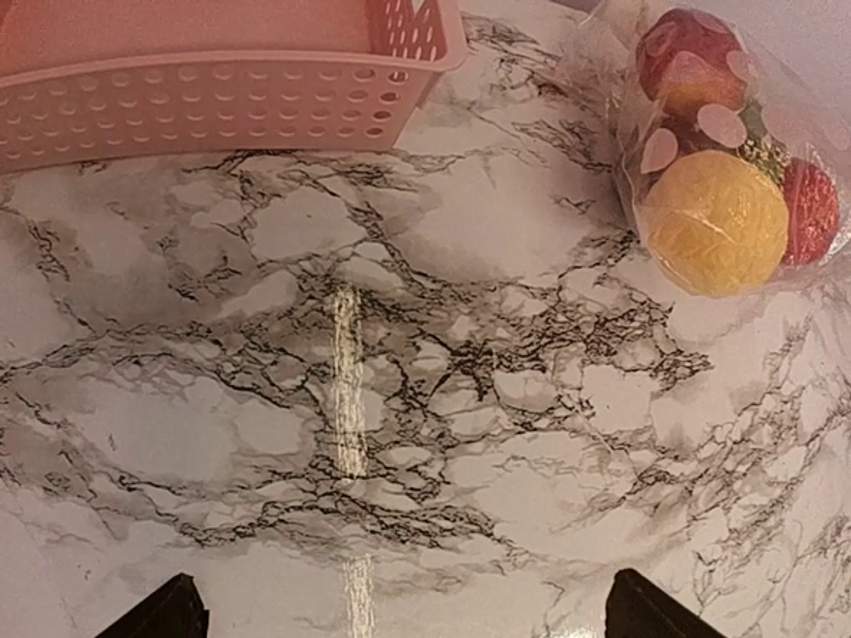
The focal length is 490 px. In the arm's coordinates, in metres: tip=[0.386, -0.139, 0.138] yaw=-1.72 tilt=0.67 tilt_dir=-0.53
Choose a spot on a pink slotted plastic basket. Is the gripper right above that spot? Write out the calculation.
Pink slotted plastic basket: at (43, 82)
Going straight down, the gripper lands at: (328, 517)
Offset right in the image ≈ -0.133 m
Offset up in the image ≈ 0.171 m
Image right, in the arm's axes = (cos(yaw), sin(yaw)) = (cos(-1.72), sin(-1.72)) = (-0.149, -0.989)
Image up, in the arm's axes = (-sin(yaw), cos(yaw)) = (0.989, -0.149)
Move = offset right × image right + offset up × image up = -0.133 × (-0.149, -0.989) + 0.171 × (0.989, -0.149) = (0.189, 0.106) m
New position = tip + move = (0.386, -0.139) + (0.189, 0.106) = (0.575, -0.033) m
Distance to move = √(0.189² + 0.106²) = 0.217 m
Lined up (within 0.02 m)? 0.217 ≥ 0.02, so no
